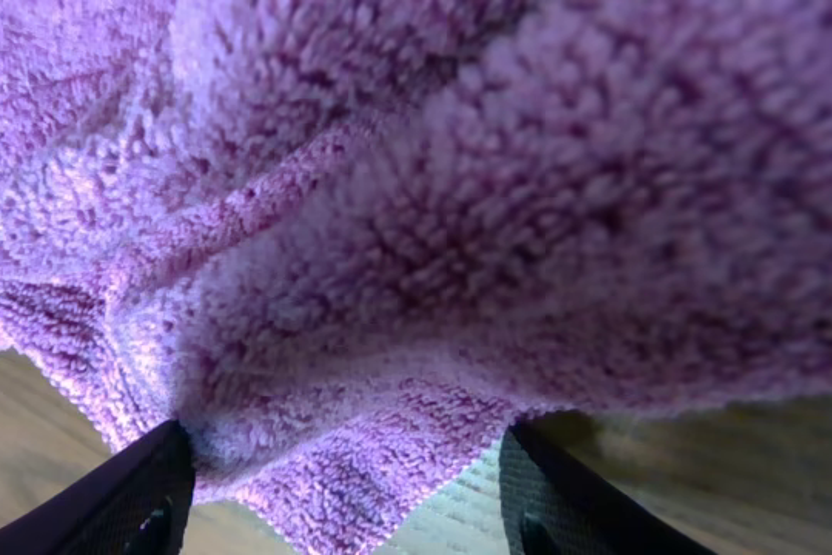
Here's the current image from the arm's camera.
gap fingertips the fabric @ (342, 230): 47 millimeters
